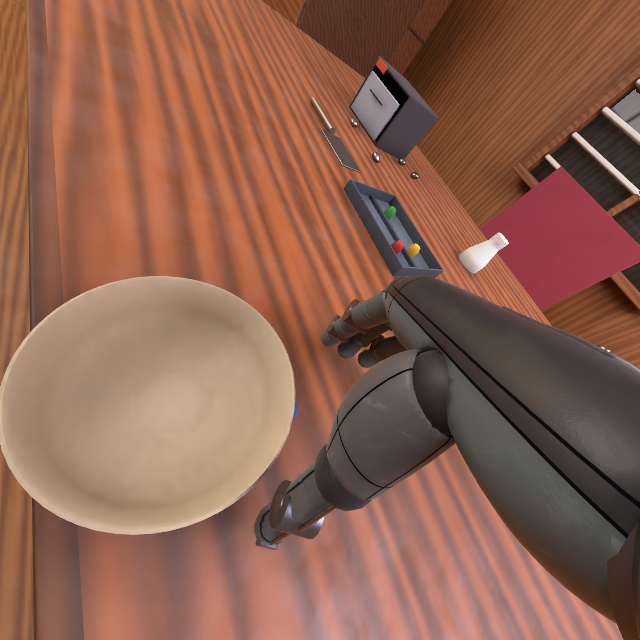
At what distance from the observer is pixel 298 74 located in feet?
2.26

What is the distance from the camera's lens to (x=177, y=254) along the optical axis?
0.762 feet

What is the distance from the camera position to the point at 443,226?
2.316ft

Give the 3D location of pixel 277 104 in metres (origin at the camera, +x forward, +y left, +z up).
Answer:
(0.517, 0.080, 0.405)

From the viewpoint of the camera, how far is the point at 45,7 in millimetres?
300

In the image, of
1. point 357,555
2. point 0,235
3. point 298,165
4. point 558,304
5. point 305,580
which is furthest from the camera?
point 558,304

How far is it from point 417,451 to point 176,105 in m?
0.45

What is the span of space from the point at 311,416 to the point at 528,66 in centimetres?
290.7

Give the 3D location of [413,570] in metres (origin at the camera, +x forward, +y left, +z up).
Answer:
(0.205, -0.070, -0.186)

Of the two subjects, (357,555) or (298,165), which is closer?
(357,555)

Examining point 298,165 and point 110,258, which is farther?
point 298,165

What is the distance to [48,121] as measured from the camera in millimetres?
230

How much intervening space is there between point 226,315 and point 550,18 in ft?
9.91

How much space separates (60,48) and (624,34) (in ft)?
9.07

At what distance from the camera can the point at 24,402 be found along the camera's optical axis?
0.372ft

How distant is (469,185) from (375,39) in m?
1.22

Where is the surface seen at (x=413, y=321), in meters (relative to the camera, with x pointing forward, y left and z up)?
(0.104, -0.035, -0.001)

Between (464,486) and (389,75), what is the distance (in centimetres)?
96.7

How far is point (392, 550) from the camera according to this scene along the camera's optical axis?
20.4 centimetres

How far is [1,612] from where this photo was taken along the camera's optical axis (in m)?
0.53

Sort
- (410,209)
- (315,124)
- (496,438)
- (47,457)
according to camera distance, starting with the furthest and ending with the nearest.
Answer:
(410,209) > (315,124) > (47,457) > (496,438)

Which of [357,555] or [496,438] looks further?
[357,555]

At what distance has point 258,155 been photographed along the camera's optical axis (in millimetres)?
386
